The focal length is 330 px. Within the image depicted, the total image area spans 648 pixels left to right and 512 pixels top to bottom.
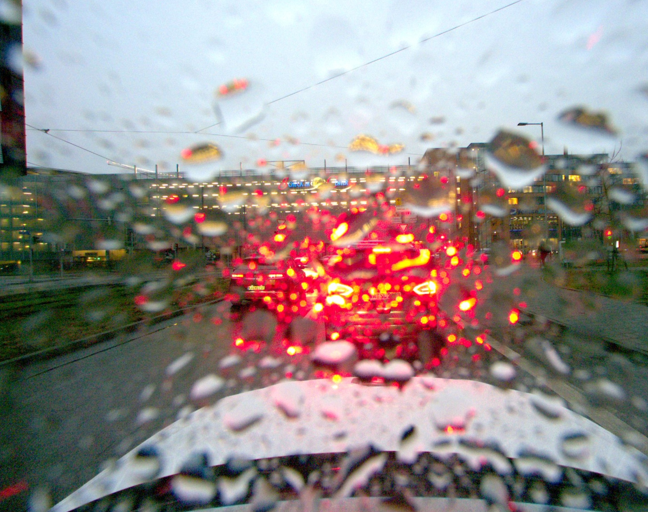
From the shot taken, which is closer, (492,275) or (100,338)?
(100,338)

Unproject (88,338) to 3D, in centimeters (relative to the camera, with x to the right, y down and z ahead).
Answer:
(-410, 146, 656)

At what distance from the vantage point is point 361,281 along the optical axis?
484cm

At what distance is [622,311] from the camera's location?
6.16 m

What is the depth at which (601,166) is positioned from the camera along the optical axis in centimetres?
1298

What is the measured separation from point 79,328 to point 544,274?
17.5 meters

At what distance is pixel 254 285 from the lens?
33.8 feet

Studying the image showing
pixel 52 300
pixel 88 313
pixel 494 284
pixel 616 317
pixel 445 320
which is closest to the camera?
pixel 445 320

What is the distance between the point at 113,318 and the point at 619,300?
12574 mm

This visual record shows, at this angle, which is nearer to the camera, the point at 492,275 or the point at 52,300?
the point at 52,300

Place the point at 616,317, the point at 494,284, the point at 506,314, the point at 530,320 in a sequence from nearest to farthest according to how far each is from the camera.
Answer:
the point at 616,317, the point at 530,320, the point at 506,314, the point at 494,284

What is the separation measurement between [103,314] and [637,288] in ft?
49.8

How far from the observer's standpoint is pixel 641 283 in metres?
10.2

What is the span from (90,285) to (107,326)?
56.4 ft

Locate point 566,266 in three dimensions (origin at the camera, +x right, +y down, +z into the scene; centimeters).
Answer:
(1555, 64, 1867)

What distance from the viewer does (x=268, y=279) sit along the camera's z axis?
10.3 metres

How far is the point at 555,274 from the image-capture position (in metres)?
14.6

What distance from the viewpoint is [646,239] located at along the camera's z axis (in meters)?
52.2

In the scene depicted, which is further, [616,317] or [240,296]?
[240,296]

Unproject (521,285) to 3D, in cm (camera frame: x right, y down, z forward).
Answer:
(761, 111, 1148)

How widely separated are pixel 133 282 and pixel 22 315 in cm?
1398

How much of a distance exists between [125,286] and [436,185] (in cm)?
2199

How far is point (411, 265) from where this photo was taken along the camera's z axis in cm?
473
